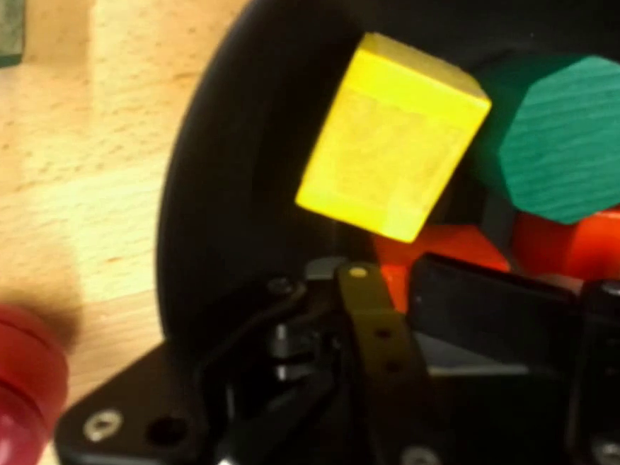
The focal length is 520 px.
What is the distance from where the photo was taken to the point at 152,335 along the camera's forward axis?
181 mm

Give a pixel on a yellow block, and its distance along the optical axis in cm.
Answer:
[393,146], 12.5 cm

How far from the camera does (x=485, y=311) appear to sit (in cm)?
12.8

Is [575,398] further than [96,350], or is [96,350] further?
[96,350]

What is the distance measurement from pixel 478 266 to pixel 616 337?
42mm

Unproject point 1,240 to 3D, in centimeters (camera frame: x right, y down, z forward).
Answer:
(-9.8, 0.2, 16.4)

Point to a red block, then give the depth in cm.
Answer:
(446, 245), 15.3 cm

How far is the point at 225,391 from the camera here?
3.98 inches

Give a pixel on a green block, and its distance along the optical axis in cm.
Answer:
(587, 134), 13.0 cm

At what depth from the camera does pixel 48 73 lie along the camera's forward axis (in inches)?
5.74

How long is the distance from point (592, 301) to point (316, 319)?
58 millimetres

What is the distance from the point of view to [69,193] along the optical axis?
0.523 feet

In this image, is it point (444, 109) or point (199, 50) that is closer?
point (444, 109)

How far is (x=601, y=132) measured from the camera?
0.426ft

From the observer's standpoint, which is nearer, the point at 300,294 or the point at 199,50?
the point at 300,294

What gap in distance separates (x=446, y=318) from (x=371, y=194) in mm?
37

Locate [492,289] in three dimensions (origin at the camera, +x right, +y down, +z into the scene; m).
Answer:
(0.044, 0.014, 0.127)

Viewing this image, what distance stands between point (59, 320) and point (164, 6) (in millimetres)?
108

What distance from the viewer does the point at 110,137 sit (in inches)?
6.05

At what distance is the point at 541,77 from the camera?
4.94 inches
